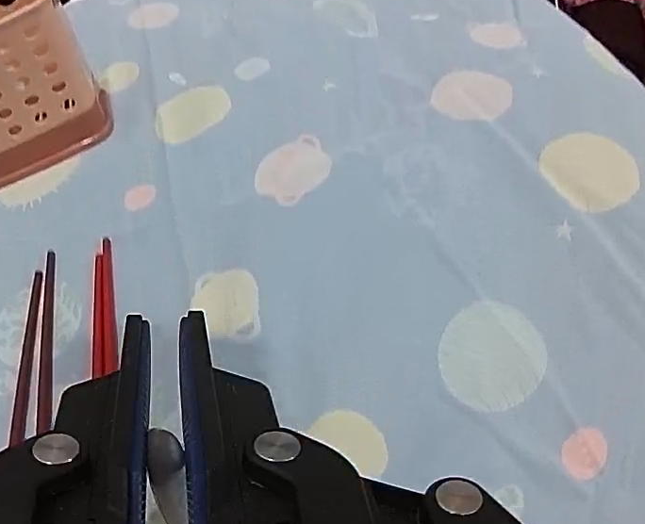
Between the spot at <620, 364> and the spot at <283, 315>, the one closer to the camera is the spot at <620, 364>.
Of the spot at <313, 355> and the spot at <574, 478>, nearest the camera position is the spot at <574, 478>.
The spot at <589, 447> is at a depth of 20 centimeters.
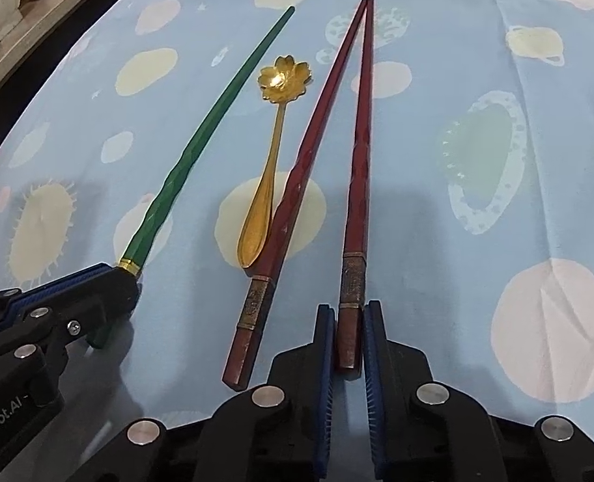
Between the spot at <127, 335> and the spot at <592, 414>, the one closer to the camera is the spot at <592, 414>.
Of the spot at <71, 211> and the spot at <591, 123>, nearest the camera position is the spot at <591, 123>.
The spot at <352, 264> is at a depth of 14 centimeters.
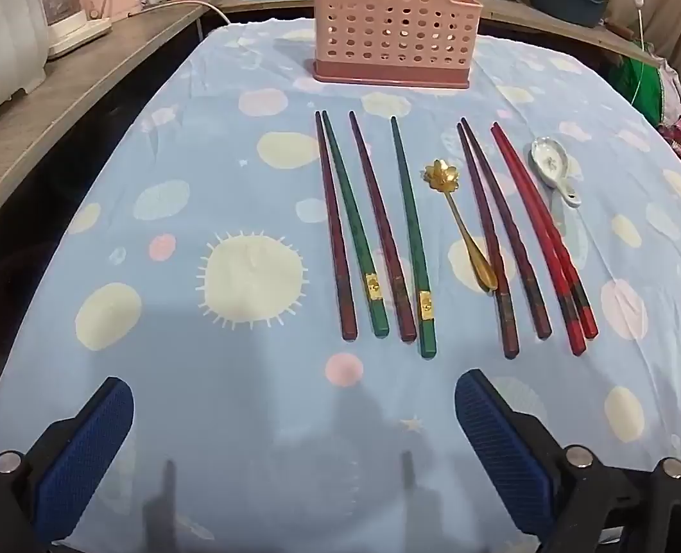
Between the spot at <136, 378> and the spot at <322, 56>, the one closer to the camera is the spot at <136, 378>.
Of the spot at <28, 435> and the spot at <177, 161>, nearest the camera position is the spot at <28, 435>.
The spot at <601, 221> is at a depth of 28 centimeters.
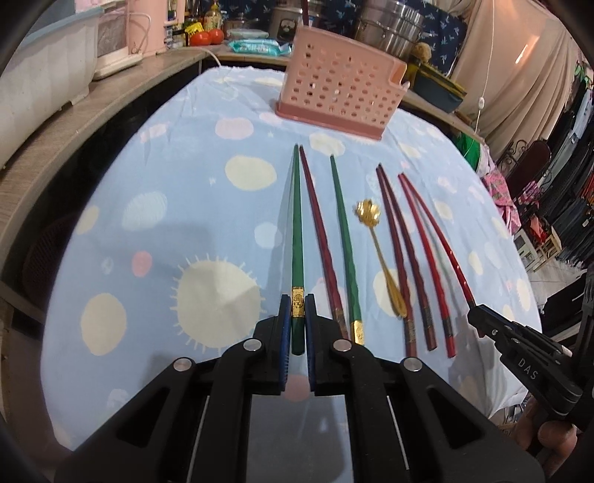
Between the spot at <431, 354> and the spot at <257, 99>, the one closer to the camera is the spot at <431, 354>.
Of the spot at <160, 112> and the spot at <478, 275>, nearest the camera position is the spot at <478, 275>.
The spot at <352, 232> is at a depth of 21 centimeters.
